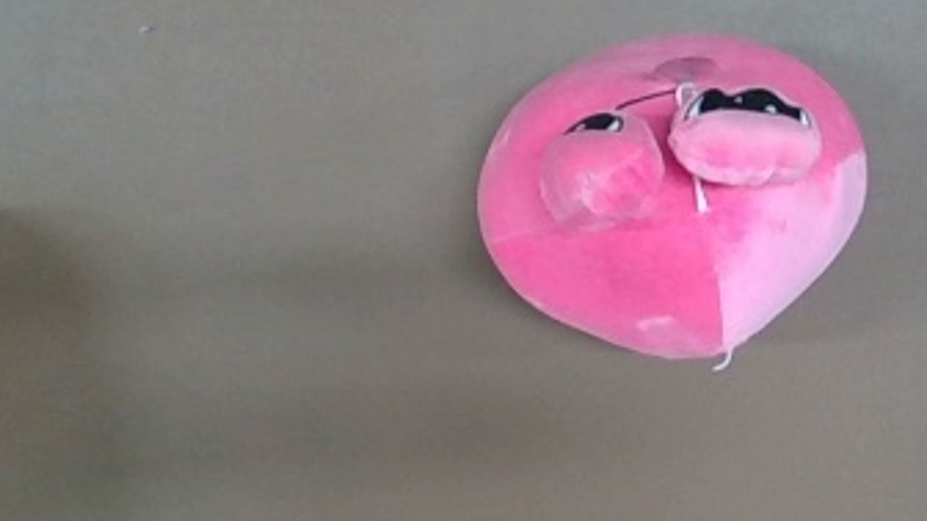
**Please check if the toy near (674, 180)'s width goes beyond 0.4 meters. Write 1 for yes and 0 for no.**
0

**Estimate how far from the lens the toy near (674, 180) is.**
0.435 meters

